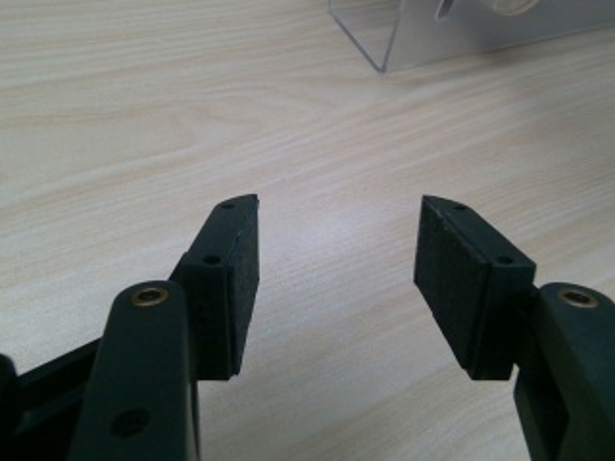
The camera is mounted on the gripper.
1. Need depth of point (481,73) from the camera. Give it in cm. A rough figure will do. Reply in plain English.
Approximately 24 centimetres.
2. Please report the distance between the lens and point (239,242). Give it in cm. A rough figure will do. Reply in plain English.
Roughly 9 centimetres from the viewpoint.
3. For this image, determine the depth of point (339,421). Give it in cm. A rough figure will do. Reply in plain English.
Roughly 13 centimetres from the viewpoint.
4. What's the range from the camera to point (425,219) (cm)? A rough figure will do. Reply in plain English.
About 11 centimetres from the camera.
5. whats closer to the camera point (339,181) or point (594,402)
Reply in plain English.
Point (594,402) is nearer the lens.
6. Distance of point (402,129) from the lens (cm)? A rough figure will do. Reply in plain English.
It's about 20 centimetres away.
